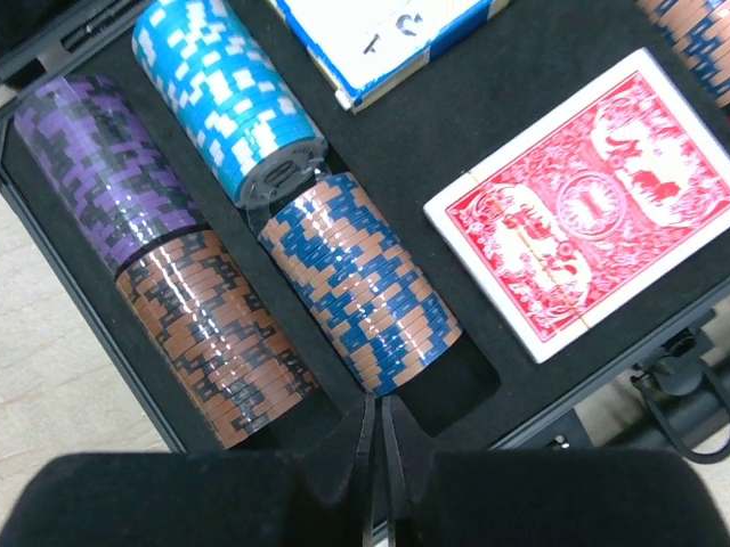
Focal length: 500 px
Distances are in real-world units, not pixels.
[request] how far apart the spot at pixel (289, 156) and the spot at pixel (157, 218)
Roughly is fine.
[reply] 48 millimetres
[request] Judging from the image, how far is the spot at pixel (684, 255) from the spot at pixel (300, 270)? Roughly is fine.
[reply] 124 millimetres
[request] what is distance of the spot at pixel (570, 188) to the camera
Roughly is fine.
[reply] 160 millimetres
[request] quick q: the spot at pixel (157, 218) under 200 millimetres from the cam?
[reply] yes
